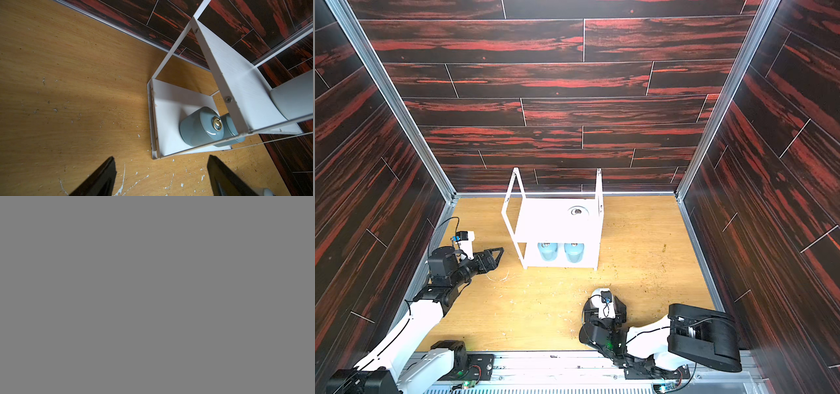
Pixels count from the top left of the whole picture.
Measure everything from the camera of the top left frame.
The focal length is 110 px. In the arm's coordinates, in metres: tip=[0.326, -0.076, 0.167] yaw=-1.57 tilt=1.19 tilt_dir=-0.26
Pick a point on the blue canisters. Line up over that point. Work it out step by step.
Blue canisters: at (195, 131)
Spot straight below the gripper: (115, 175)
Error right in the picture ≈ 0.130 m
Error up in the picture ≈ 0.075 m
Picture right, in the arm's axes = (cos(yaw), sin(yaw)) = (cos(-1.57), sin(-1.57)) = (0.001, -1.000)
Picture up, in the arm's axes = (-sin(yaw), cos(yaw)) = (1.000, 0.001)
Move = error right · picture right + error up · picture up = 0.130 · (0.001, -1.000) + 0.075 · (1.000, 0.001) = (0.075, -0.130) m
Goal = tip + move = (0.326, -0.076) + (0.075, -0.130) = (0.401, -0.206) m
Length of the move = √(0.075² + (-0.130)²) = 0.150 m
Lined up before the move (within 0.02 m)? 0.150 ≥ 0.02, so no
